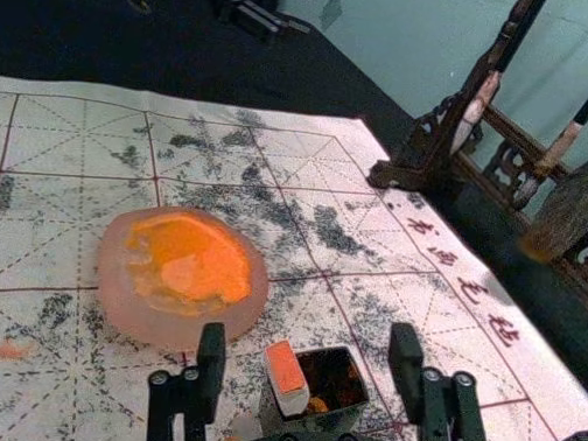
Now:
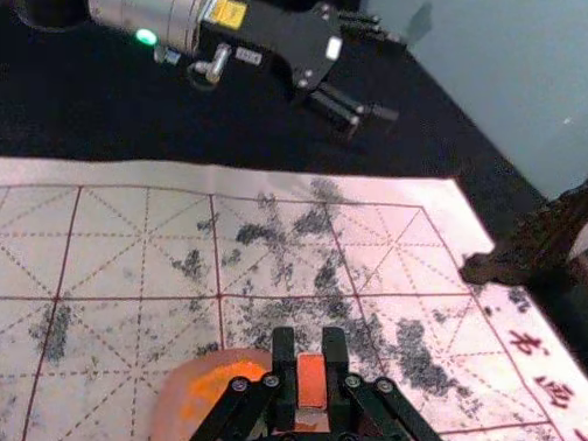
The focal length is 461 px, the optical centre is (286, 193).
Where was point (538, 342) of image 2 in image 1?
[430, 226]
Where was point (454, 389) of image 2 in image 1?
[362, 251]
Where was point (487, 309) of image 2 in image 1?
[389, 204]
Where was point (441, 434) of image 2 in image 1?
[352, 275]
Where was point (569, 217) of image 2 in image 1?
[450, 120]
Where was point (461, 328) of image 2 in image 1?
[368, 214]
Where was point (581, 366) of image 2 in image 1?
[463, 242]
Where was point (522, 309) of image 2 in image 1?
[418, 206]
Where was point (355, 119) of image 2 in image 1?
[274, 28]
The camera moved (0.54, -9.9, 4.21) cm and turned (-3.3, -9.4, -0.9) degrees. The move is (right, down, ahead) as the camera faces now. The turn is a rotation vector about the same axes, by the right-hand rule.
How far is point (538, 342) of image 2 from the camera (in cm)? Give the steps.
Same point in image 1: (430, 226)
Lens distortion: small
Without the rotation = (430, 226) rotated by (3.3, 9.4, 0.9) degrees = (517, 204)
Disparity in y = 204 − 342 = -138 px
Pixels from centre = 204 − 193 = 11 px
Depth = (focal length × move down − pixels from centre × move ahead) ÷ disparity = (461 × (-9.9) − 11 × 4.21) ÷ (-138) = (-4563.9 − 46.31) ÷ (-138) = -4610.21 ÷ (-138) = 33.4 cm
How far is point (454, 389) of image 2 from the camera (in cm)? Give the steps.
Same point in image 1: (362, 251)
Lens distortion: small
Without the rotation = (362, 251) rotated by (3.3, 9.4, 0.9) degrees = (441, 228)
Disparity in y = 228 − 389 = -161 px
Pixels from centre = 228 − 193 = 35 px
Depth = (focal length × move down − pixels from centre × move ahead) ÷ disparity = (461 × (-9.9) − 35 × 4.21) ÷ (-161) = (-4563.9 − 147.35) ÷ (-161) = -4711.25 ÷ (-161) = 29.3 cm
